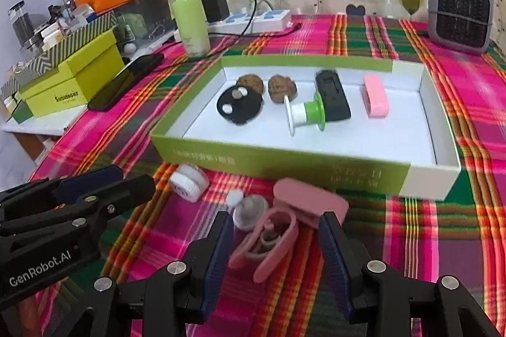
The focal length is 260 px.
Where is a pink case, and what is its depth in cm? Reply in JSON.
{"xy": [308, 201], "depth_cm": 15.1}
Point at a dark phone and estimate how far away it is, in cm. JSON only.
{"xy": [143, 65], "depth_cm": 40.0}
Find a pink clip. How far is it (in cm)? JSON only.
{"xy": [375, 96], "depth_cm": 21.4}
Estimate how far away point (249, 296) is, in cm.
13.4
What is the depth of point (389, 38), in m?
0.367
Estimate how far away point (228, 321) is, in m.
0.124
